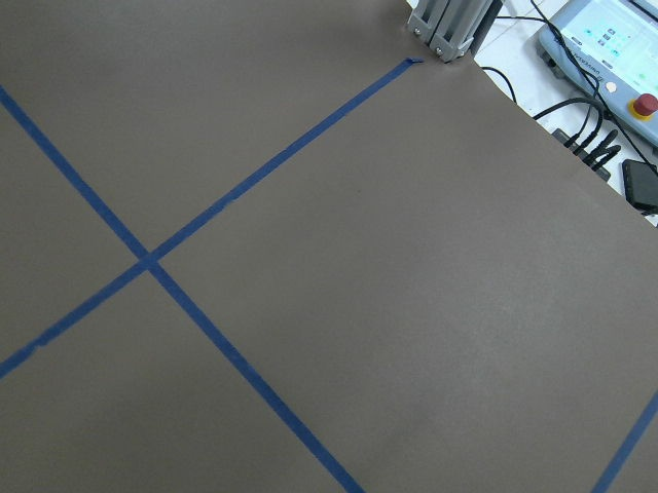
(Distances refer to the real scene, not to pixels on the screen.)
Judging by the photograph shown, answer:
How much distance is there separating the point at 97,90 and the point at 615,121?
2.089 ft

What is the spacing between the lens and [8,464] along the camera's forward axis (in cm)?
33.0

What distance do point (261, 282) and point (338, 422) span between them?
0.425 feet

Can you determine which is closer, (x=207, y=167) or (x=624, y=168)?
(x=207, y=167)

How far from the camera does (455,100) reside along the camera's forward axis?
0.508 meters

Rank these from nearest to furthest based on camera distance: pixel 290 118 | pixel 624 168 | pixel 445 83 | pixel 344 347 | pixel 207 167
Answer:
pixel 344 347 < pixel 207 167 < pixel 290 118 < pixel 445 83 < pixel 624 168

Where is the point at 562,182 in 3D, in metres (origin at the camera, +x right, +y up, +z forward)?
(0.241, 0.065, 0.493)

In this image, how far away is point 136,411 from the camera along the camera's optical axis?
35.5cm

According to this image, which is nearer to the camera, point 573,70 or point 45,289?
point 45,289

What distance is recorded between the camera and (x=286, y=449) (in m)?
0.362

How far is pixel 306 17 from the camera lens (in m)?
0.517

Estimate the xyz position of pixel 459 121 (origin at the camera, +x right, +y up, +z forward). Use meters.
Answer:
(0.135, 0.129, 0.499)

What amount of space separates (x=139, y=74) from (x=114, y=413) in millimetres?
310

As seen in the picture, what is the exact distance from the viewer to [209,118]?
454 mm

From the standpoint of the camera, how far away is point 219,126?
1.486ft

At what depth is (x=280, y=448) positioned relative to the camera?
0.362m

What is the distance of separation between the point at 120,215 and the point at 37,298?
9.1 centimetres

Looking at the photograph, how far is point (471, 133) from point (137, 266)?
0.351 metres

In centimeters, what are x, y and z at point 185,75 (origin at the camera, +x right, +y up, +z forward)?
(-14.2, 16.7, 46.7)

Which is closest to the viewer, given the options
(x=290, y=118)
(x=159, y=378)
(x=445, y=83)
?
(x=159, y=378)

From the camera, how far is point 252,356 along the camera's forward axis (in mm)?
383

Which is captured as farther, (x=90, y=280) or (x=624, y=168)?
(x=624, y=168)

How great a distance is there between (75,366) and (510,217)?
40.4cm
